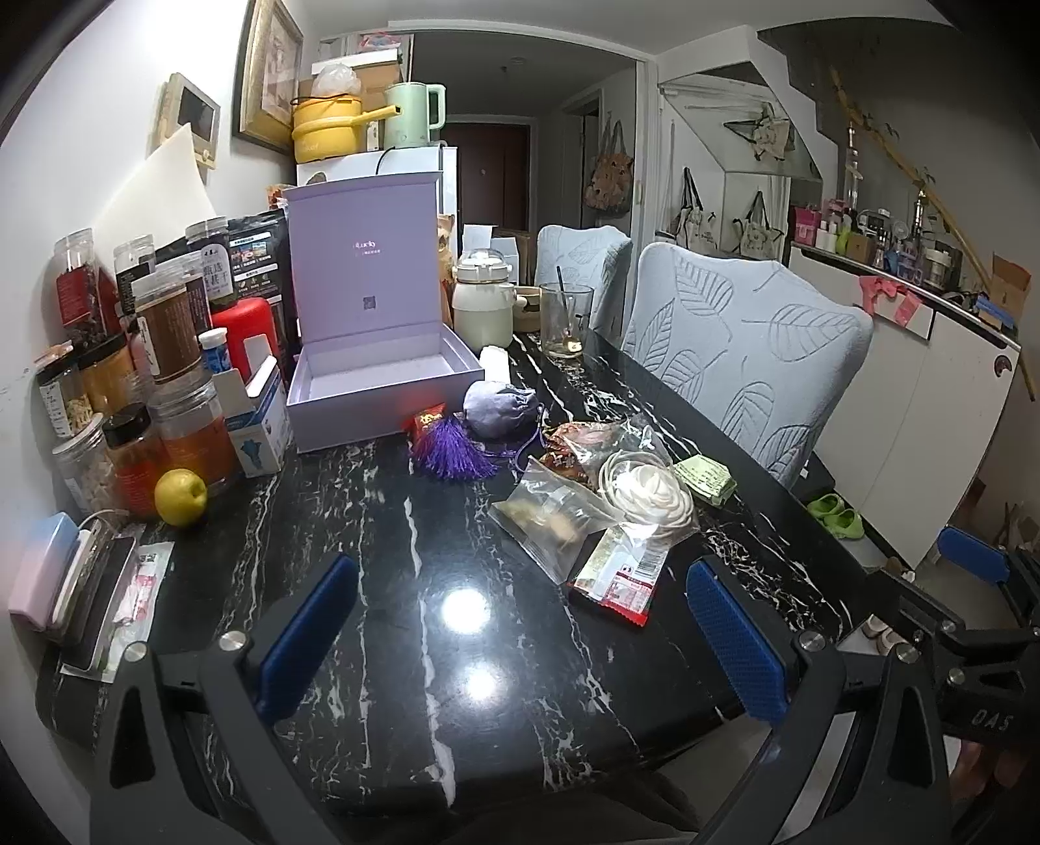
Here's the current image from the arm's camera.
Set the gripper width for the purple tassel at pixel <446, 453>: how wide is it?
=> ~47 millimeters
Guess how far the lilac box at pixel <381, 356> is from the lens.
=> ~587 millimeters
